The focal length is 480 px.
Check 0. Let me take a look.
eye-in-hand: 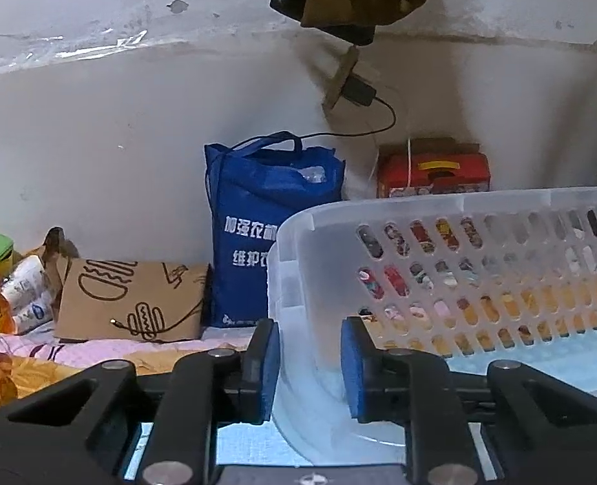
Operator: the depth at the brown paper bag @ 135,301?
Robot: The brown paper bag @ 135,301 is at a depth of 0.947 meters.
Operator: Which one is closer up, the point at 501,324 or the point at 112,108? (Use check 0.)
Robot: The point at 501,324 and the point at 112,108 differ in depth, and the closer of them is the point at 501,324.
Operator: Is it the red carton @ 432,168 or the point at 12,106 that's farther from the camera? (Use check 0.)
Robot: From the camera's viewpoint, the farther of the red carton @ 432,168 and the point at 12,106 is the red carton @ 432,168.
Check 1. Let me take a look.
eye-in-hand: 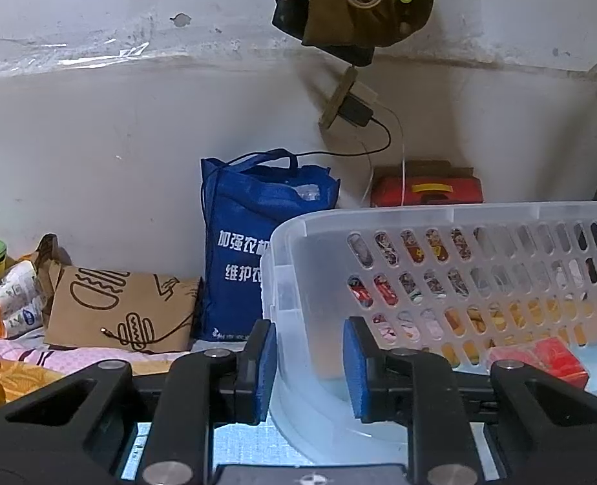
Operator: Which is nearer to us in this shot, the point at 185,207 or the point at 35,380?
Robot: Of the point at 185,207 and the point at 35,380, the camera is closer to the point at 35,380.
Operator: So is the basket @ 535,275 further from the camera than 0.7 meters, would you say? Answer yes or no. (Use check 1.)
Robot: No.
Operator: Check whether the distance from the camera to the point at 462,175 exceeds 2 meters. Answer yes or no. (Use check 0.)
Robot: No.
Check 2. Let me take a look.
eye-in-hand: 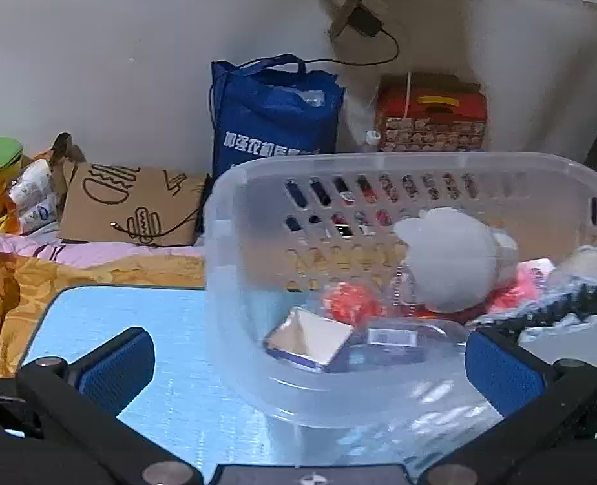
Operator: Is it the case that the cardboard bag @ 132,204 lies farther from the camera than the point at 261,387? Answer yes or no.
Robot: Yes.
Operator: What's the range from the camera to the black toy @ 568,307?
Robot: The estimated depth of the black toy @ 568,307 from the camera is 0.267 meters.
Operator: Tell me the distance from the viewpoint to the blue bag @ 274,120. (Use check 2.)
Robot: The camera sees the blue bag @ 274,120 at a depth of 0.901 meters.
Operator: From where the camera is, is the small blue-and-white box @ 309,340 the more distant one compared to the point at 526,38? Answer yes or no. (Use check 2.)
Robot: No.
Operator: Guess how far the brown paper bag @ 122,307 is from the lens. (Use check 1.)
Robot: The distance between the lens and the brown paper bag @ 122,307 is 0.944 meters.
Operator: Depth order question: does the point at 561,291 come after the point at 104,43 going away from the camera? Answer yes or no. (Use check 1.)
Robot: No.
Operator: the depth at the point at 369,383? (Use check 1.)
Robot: In camera coordinates, the point at 369,383 has a depth of 0.103 meters.
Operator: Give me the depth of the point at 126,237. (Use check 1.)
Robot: The z-distance from the camera to the point at 126,237 is 0.991 meters.
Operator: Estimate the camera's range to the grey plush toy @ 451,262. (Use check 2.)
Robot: The range from the camera to the grey plush toy @ 451,262 is 0.309 meters.
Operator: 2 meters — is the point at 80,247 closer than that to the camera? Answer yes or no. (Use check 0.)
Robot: Yes.
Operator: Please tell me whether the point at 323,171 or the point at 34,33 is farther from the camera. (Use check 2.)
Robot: Of the point at 323,171 and the point at 34,33, the more distant from the viewpoint is the point at 34,33.
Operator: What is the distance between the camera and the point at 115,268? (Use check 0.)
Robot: The point at 115,268 appears at a camera distance of 0.990 meters.
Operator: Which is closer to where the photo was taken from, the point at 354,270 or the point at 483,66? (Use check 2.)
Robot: Between the point at 354,270 and the point at 483,66, the one more in the foreground is the point at 354,270.
